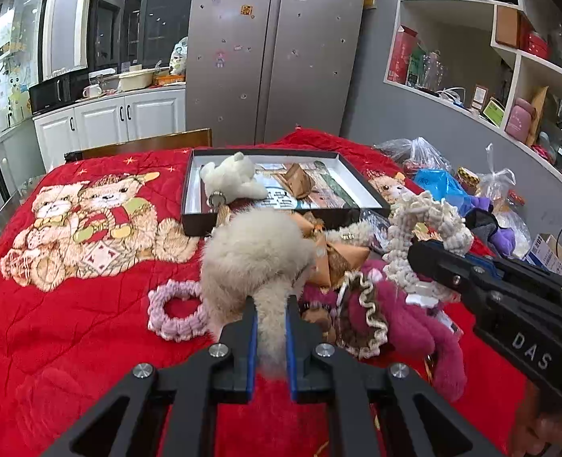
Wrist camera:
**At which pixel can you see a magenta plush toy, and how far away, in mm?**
(409, 323), 182 mm

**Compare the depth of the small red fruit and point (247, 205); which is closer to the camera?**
not found

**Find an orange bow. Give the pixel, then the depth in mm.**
(338, 259), 240 mm

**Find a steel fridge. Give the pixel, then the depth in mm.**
(277, 51), 1025 mm

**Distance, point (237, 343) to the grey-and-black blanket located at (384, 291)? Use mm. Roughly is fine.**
not in this picture

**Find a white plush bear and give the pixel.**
(234, 174)

